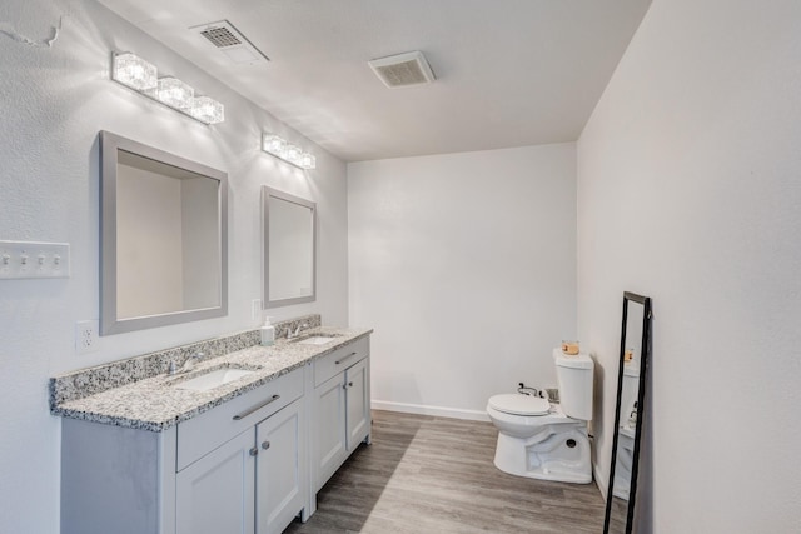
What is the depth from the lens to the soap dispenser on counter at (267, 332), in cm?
241.0
